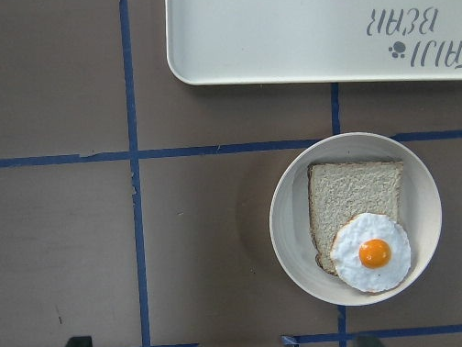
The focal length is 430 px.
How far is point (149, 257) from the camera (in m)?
0.515
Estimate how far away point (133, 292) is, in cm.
51.8
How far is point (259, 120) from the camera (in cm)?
50.4
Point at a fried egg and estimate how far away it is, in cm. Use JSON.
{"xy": [371, 251], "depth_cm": 48.2}
